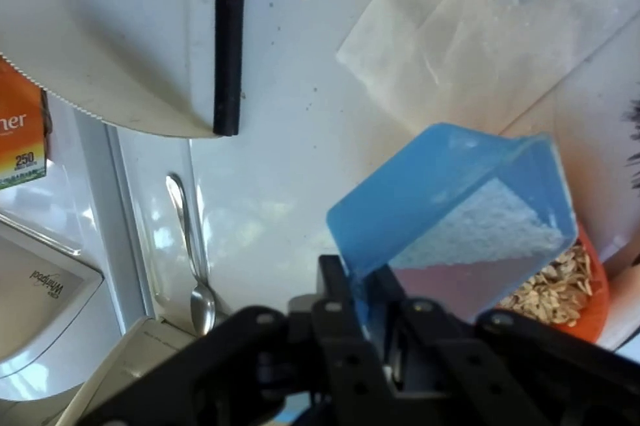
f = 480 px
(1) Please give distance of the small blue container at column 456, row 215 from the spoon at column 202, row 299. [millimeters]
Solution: Approx. 333 mm.
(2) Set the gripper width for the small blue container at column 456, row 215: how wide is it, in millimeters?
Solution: Approx. 61 mm.
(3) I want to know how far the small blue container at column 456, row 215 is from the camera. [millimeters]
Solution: Approx. 151 mm.
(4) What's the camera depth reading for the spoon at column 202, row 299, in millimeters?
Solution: Approx. 455 mm.
